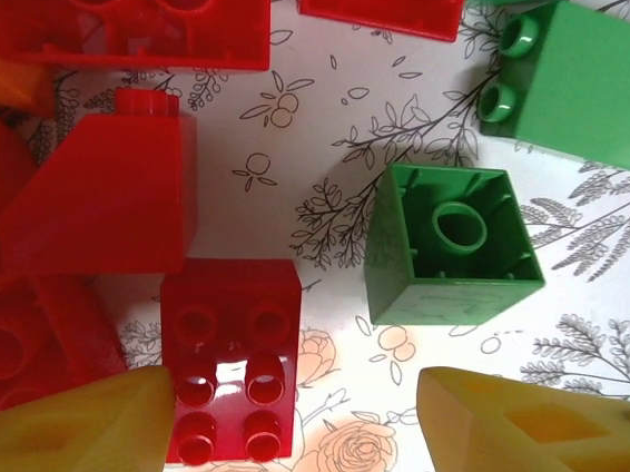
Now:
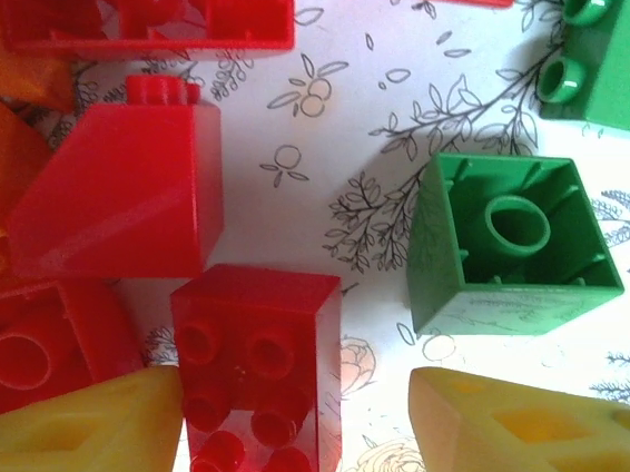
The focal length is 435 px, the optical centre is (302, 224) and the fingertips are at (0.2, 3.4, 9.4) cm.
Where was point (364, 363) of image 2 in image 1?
[325, 353]
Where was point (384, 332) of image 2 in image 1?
[344, 324]
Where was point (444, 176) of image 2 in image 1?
[398, 184]
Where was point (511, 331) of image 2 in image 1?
[456, 322]
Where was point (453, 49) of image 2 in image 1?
[407, 72]
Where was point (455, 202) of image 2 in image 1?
[407, 207]
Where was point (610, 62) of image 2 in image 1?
[536, 90]
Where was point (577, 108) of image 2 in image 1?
[510, 127]
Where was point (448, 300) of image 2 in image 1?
[399, 293]
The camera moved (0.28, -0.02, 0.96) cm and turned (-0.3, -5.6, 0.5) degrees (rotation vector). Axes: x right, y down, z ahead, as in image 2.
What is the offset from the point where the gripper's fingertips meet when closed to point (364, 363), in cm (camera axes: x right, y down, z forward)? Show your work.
Match in image 1: (325, 353)
Lens distortion: small
Corrected for the turn = (325, 353) rotated by (0.3, 5.6, -0.5) degrees = (369, 351)
Shift in y = 351 - 363 = -12 px
Pixels from centre = 351 - 224 = 127 px
Depth = (focal length × move down - pixels from centre × move ahead) / shift = (435 × (-0.02) - 127 × 0.96) / (-12) = (-8.7 - 121.92) / (-12) = -130.62 / (-12) = 10.9 cm
Right of the camera = (x - centre x) × depth / focal length = (364 - 302) × 10.9 / 435 = 1.6 cm
Down from the camera = (y - centre y) × depth / focal length = (363 - 224) × 10.9 / 435 = 3.5 cm
From the fingertips = (right, down, depth) - fingertips = (1.6, 3.5, 10.9) - (0.2, 3.4, 9.4) = (1.4, 0.1, 1.5) cm
If I closed now, would that point be between the fingertips? maybe
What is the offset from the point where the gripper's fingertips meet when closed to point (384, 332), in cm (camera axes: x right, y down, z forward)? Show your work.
Match in image 1: (344, 324)
Lens distortion: small, but there's too little parallax to triangulate reliably
Depth by eye ≈ 11.3 cm
Right of the camera = (x - centre x) × depth / focal length = (384 - 302) × 11.3 / 435 = 2.1 cm
Down from the camera = (y - centre y) × depth / focal length = (332 - 224) × 11.3 / 435 = 2.8 cm
From the fingertips = (right, down, depth) - fingertips = (2.1, 2.8, 11.3) - (0.2, 3.4, 9.4) = (1.9, -0.6, 1.9) cm
If I closed now, would that point be between the fingertips? no
